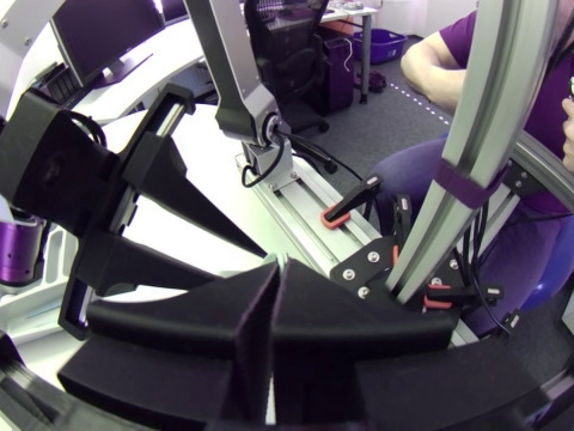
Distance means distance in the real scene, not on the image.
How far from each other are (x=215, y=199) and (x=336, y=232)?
229mm

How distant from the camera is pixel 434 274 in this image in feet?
0.978

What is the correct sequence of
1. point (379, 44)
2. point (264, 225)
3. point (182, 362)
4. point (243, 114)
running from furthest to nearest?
point (379, 44) → point (264, 225) → point (243, 114) → point (182, 362)

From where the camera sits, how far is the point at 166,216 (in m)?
0.461

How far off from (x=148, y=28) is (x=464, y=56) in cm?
147.6

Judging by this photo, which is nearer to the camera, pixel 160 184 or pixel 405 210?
pixel 160 184

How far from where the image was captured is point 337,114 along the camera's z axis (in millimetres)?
1800

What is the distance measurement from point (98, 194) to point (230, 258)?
0.296m

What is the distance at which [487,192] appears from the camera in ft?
0.347

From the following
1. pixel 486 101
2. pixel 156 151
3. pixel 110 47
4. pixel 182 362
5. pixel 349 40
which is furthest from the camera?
pixel 349 40

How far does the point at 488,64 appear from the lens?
7.0cm

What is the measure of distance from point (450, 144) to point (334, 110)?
5.946 ft

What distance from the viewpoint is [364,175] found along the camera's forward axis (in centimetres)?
143.6

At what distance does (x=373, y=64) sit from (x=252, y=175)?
2.462 meters

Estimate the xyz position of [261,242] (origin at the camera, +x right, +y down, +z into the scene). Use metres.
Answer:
(-0.039, 0.041, 0.410)

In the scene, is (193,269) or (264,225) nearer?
(193,269)

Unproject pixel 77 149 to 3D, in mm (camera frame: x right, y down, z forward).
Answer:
(-96, -28, 94)

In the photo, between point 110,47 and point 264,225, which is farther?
point 110,47

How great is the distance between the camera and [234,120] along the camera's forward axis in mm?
319

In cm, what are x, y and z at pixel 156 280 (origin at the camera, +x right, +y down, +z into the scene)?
(-6.3, 3.2, 11.7)

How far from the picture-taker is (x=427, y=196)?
0.146 m

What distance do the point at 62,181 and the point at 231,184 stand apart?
1.318ft

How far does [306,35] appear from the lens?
3.253 ft
